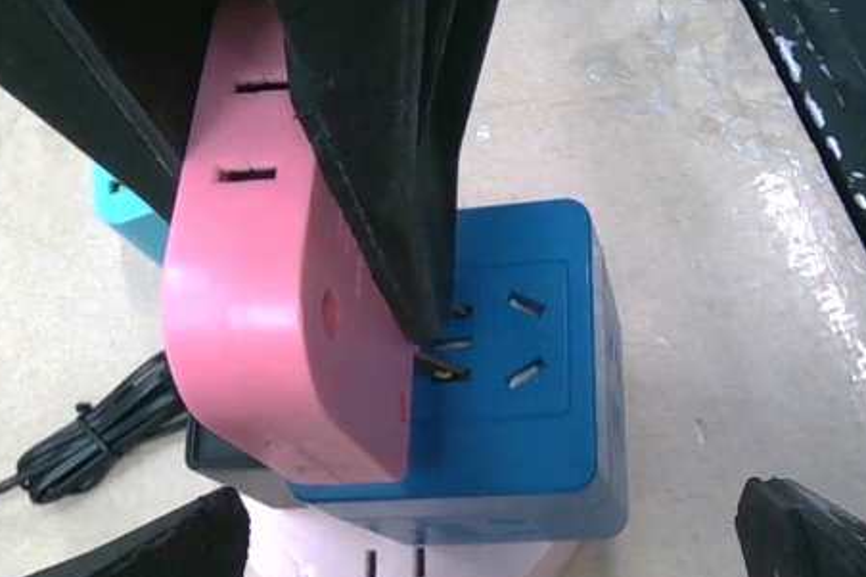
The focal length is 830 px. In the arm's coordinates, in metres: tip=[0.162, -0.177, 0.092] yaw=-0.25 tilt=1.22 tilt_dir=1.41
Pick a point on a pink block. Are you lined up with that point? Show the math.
Pink block: pixel (286, 346)
Going straight down, the gripper lands at: (507, 502)
Gap right in the picture ≈ -0.007 m
Gap up in the picture ≈ 0.004 m
Picture right, in the arm's axes = (cos(yaw), sin(yaw)) = (cos(-0.25), sin(-0.25)) = (0.969, -0.247)
Picture up, in the arm's axes = (-sin(yaw), cos(yaw)) = (0.247, 0.969)
Move = gap right × picture right + gap up × picture up = -0.007 × (0.969, -0.247) + 0.004 × (0.247, 0.969) = (-0.006, 0.006) m
Goal = tip + move = (0.162, -0.177) + (-0.006, 0.006) = (0.156, -0.171) m
Length of the move = √((-0.006)² + 0.006²) = 0.008 m
Lined up (within 0.02 m)? 0.008 < 0.02, so yes
